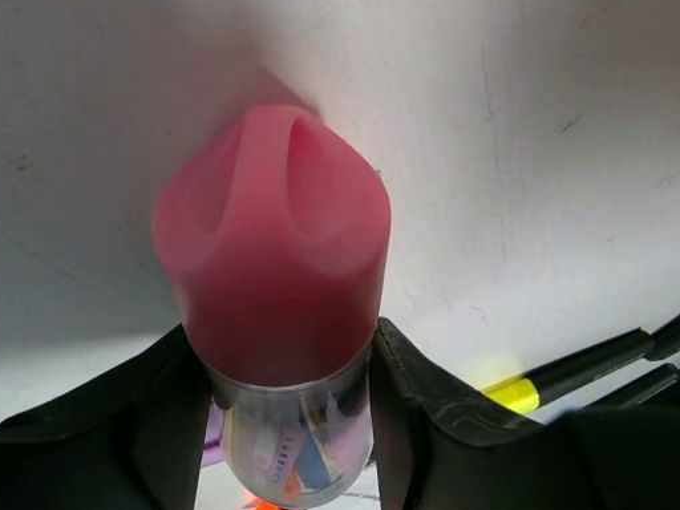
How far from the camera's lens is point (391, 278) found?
0.548 ft

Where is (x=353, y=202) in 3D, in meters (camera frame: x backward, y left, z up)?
(-0.093, -0.002, 0.009)

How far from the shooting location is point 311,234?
0.287ft

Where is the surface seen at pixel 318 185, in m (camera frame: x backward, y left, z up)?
(-0.092, 0.004, 0.012)

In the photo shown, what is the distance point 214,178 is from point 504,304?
154mm

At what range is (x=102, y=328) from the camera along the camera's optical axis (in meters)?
0.14

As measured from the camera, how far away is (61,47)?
0.08m

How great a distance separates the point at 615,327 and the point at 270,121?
262mm

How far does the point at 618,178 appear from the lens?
168 mm

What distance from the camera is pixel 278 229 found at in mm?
84

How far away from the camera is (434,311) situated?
0.20 metres

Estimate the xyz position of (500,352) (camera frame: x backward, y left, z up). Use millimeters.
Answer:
(-257, -78, -48)

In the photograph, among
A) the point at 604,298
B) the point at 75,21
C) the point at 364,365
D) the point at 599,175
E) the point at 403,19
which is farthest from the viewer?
the point at 604,298

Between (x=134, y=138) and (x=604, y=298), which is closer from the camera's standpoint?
(x=134, y=138)

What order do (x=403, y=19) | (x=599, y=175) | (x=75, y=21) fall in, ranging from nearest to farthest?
1. (x=75, y=21)
2. (x=403, y=19)
3. (x=599, y=175)

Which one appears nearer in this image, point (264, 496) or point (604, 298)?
point (264, 496)

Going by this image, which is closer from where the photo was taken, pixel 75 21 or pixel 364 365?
pixel 75 21

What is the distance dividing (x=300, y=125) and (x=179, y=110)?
22 millimetres

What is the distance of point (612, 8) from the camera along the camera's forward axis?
0.11 meters

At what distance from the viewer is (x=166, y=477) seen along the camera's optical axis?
83 millimetres

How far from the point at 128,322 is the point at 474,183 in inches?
3.98

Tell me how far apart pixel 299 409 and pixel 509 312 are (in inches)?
5.42
